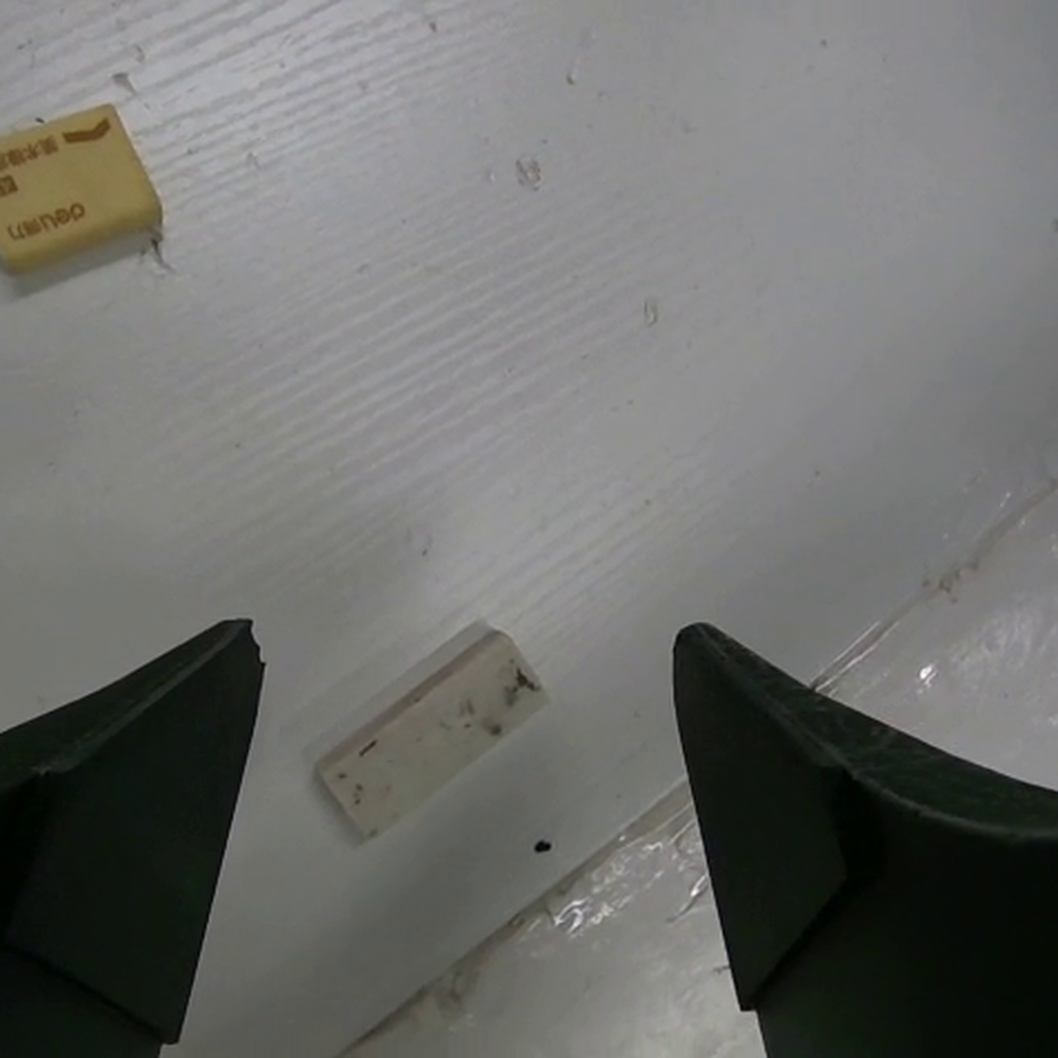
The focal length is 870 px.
closer to camera (the white eraser seen at 483,694 vs the yellow eraser seen at 63,187):
the yellow eraser
real length of the white eraser seen at 483,694:
5.4 cm
distance from the yellow eraser seen at 63,187 to the white eraser seen at 483,694:
14.0 cm
